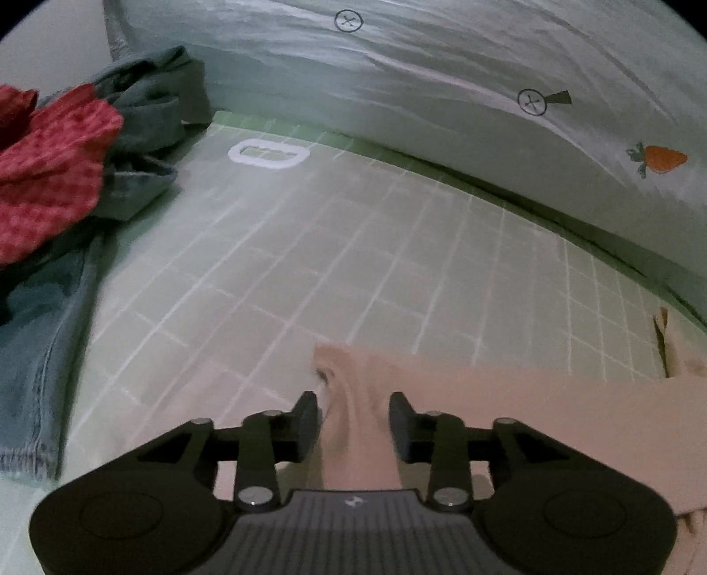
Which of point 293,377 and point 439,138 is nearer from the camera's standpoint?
point 293,377

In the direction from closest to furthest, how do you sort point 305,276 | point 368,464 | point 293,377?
point 368,464 < point 293,377 < point 305,276

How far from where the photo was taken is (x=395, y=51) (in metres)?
0.23

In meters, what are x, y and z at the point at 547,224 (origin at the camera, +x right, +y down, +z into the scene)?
(0.217, -0.100, 0.310)

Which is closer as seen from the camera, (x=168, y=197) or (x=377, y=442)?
(x=377, y=442)

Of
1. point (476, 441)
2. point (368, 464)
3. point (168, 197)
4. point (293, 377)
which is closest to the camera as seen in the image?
point (476, 441)

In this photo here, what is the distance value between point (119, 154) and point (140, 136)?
3.6 centimetres

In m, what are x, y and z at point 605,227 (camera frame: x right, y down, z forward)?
(0.273, -0.094, 0.267)

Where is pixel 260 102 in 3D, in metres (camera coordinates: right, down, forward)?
(-0.115, -0.264, 0.337)

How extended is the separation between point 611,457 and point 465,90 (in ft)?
1.05

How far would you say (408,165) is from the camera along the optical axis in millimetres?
336

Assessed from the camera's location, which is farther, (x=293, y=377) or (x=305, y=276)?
(x=305, y=276)

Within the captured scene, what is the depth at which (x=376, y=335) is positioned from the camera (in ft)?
0.65

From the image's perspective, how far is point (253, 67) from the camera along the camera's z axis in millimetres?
291

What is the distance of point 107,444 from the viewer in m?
0.13

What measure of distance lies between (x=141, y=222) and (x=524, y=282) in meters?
0.34

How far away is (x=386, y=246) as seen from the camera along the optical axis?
0.25 m

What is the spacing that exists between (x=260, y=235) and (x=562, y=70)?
303 millimetres

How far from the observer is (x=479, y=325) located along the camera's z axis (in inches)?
8.38

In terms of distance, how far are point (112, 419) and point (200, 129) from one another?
401 mm

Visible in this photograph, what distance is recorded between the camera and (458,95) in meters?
0.24

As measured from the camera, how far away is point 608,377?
7.64 inches

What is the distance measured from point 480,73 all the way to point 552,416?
11.17 inches
